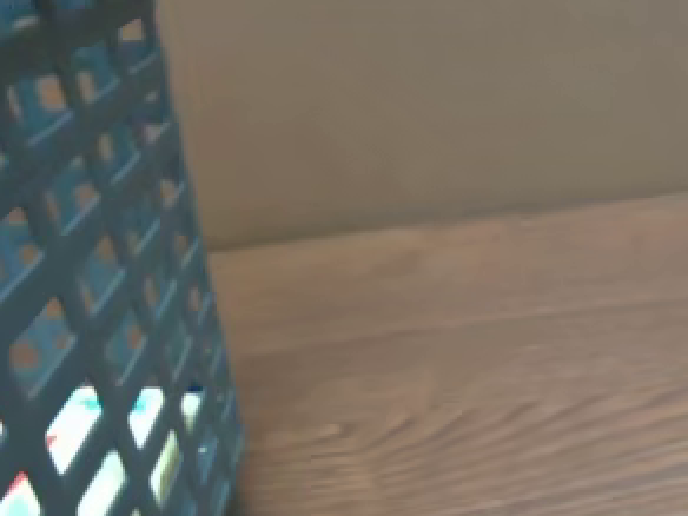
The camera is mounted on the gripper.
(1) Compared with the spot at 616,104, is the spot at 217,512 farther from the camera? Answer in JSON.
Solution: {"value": false}
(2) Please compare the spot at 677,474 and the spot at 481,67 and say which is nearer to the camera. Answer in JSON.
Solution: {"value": "spot at 677,474"}
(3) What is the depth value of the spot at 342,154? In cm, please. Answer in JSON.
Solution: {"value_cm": 63.0}
